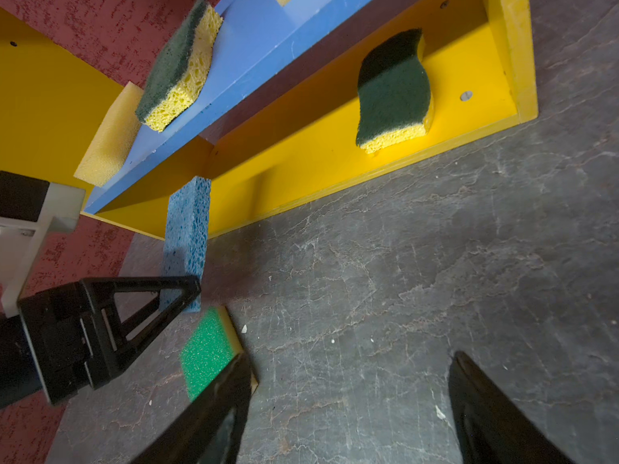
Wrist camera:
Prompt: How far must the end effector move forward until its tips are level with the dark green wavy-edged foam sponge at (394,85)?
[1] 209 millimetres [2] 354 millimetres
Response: 1

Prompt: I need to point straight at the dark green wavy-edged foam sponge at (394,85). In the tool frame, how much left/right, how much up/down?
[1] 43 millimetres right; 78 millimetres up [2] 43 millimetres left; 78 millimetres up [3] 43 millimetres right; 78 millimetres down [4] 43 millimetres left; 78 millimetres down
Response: 1

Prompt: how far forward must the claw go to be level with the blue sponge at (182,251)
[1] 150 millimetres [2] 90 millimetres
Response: 1

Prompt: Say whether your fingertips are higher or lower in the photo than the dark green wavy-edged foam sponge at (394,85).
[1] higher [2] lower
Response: 2

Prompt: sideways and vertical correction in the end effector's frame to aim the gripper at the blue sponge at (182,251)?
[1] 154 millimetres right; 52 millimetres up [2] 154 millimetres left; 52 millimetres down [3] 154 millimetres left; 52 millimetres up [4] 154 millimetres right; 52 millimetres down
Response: 2

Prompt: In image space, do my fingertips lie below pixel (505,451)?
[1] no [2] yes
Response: 1

